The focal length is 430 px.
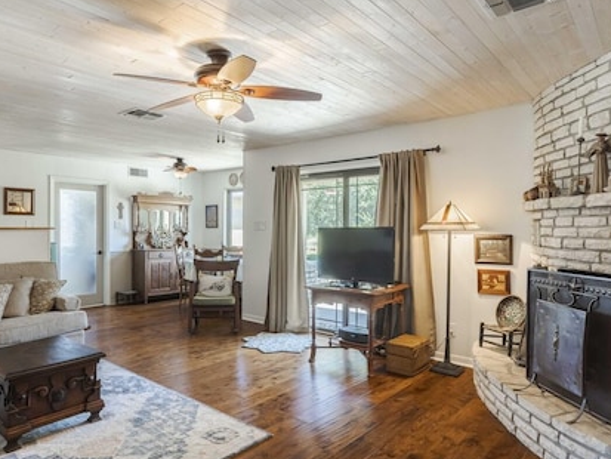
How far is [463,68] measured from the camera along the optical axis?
3096 mm

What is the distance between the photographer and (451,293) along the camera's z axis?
4372 millimetres

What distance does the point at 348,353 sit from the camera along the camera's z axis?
4.62m

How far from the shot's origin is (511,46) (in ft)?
9.06

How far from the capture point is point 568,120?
3247 millimetres

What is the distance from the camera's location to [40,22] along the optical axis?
2.27 metres

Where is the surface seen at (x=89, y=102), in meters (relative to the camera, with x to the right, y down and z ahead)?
(-1.91, -1.11, 3.72)

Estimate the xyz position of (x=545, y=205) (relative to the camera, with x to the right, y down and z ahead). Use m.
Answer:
(1.72, -0.17, 3.26)

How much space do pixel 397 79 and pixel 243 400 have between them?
2667 mm

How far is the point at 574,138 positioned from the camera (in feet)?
10.3

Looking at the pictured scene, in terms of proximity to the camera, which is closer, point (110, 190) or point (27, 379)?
point (27, 379)

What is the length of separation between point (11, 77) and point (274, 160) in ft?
10.6

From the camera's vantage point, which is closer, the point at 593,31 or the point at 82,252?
the point at 593,31

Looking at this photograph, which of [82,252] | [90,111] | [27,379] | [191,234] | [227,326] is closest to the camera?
[27,379]

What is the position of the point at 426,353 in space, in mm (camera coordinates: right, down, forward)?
(1144, 1184, 4185)

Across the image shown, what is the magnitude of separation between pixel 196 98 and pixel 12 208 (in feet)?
16.2

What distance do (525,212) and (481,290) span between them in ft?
2.65

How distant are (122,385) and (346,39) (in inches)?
121

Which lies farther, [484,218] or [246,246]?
[246,246]

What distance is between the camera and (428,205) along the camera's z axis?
4.54 m

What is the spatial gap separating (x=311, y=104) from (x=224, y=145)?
224 centimetres

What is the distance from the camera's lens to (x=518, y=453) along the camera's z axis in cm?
260

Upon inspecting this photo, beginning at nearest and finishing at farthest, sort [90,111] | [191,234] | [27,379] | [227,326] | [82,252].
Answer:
[27,379] < [90,111] < [227,326] < [82,252] < [191,234]
